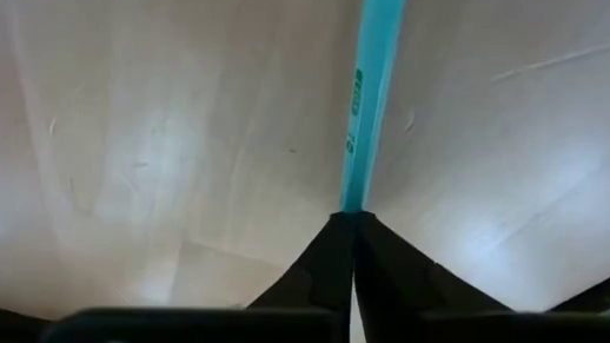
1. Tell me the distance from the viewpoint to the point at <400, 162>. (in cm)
10.5 cm
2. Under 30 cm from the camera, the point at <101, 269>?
yes
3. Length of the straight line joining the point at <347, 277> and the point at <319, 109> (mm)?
43 mm
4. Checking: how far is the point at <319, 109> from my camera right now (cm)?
9.4 cm
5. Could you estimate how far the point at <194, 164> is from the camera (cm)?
11.0 cm
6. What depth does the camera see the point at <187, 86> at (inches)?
3.6 in
